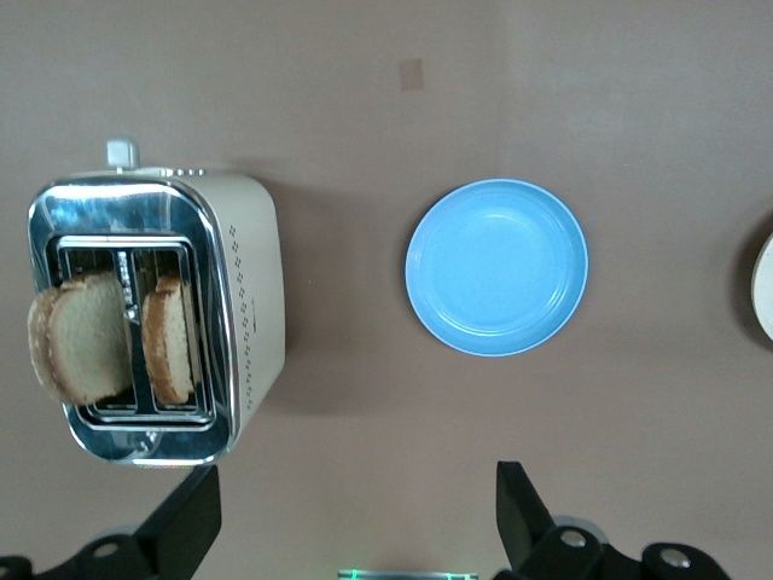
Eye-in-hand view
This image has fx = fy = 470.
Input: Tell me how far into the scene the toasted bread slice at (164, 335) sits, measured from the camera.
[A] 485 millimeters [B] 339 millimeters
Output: B
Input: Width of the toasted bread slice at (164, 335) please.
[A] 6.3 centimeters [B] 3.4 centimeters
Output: B
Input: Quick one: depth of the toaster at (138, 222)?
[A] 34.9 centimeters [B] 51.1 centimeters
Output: A
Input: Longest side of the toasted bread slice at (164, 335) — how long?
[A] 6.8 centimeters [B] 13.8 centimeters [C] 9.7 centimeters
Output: C
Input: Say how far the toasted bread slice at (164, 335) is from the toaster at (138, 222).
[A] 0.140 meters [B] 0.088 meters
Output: B
